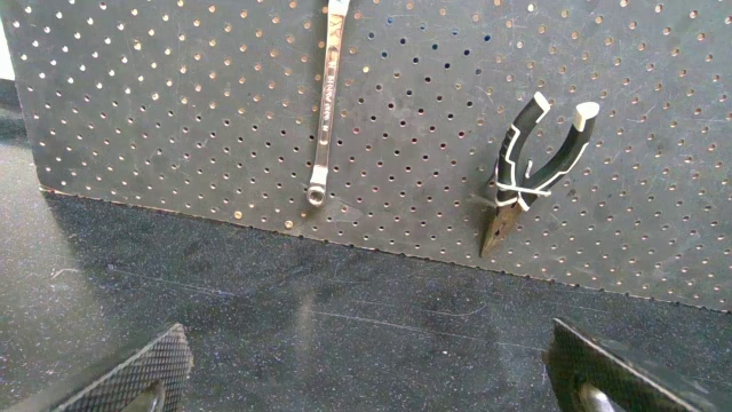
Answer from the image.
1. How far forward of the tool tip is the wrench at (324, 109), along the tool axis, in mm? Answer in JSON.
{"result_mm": 241}
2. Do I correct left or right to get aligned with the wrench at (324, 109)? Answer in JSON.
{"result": "left"}
